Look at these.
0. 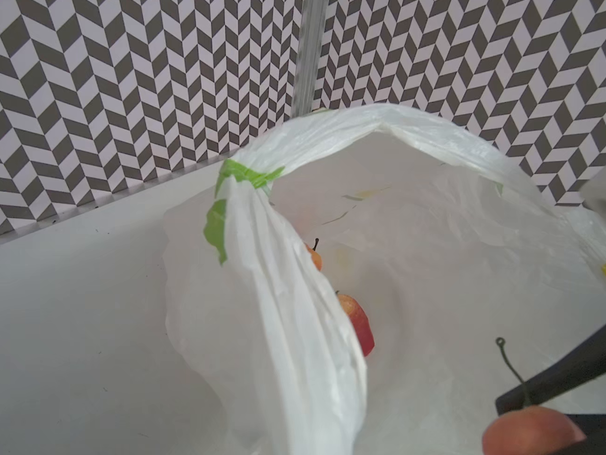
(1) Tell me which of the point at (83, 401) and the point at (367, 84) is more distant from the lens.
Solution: The point at (367, 84).
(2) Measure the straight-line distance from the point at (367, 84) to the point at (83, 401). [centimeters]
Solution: Roughly 59.4 centimetres.
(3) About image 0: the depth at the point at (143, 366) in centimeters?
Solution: Roughly 31.5 centimetres.
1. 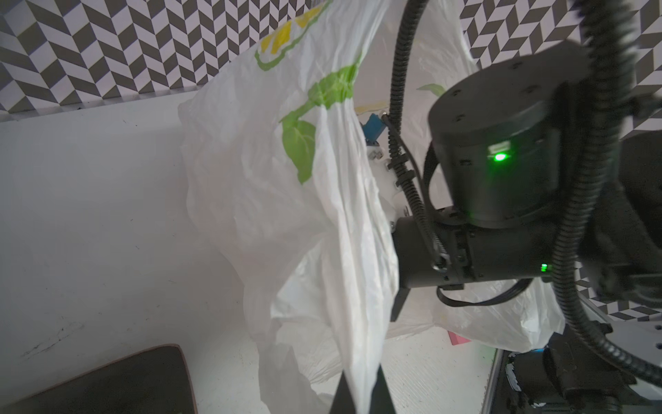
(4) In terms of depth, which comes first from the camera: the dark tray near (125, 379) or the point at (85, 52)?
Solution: The dark tray near (125, 379).
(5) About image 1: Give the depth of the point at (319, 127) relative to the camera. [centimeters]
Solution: Roughly 8.5 centimetres.
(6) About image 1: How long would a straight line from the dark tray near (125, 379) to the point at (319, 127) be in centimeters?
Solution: Roughly 27.8 centimetres.
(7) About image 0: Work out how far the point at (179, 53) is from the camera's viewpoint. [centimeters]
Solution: Roughly 46.5 centimetres.
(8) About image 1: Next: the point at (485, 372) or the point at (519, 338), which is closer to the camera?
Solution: The point at (519, 338).
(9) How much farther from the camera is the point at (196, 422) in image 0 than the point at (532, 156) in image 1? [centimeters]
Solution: 19.8 centimetres.
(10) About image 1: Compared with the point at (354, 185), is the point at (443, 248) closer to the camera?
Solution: No.
